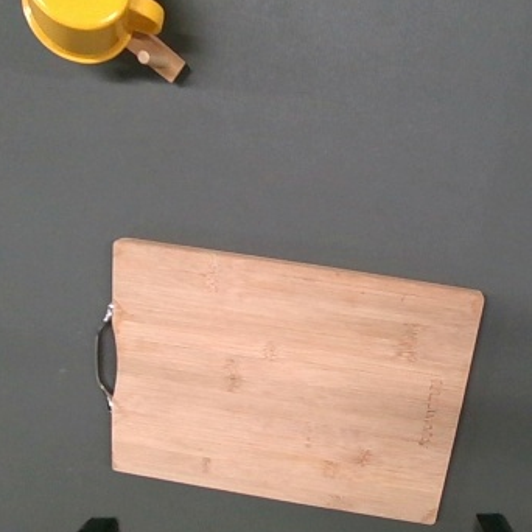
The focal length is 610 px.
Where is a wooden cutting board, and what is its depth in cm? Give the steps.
Position in the image: (287, 381)
Opposite edges: (117, 355), (459, 408)
Size in the image = sqrt((459 - 117)^2 + (408 - 355)^2) = 346 px
Real size ≈ 32.5 cm
Distance from the camera = focal length * real size / size in the image = 610 * 32.5 / 346 = 57.3 cm
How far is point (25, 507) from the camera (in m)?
0.648
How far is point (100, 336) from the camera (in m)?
0.578
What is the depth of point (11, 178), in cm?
53.9
